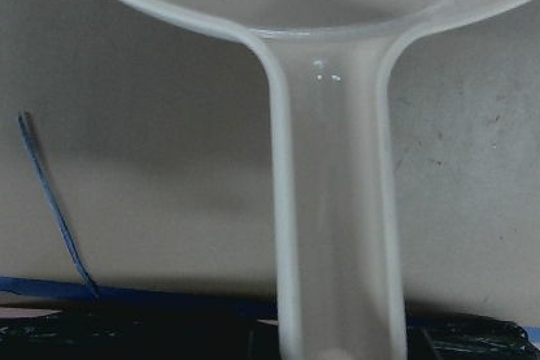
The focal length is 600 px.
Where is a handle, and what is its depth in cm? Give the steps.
Position in the image: (338, 267)
Edges: (278, 253), (396, 247)
Size in pixels = sqrt((396 - 278)^2 + (253 - 247)^2) = 118 px
Physical size ≈ 3.0 cm
Depth = focal length * physical size / size in pixels = 600 * 3.0 / 118 = 15.3 cm
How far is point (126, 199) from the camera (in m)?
0.314
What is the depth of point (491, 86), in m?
0.317
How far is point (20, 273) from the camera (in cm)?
31.8
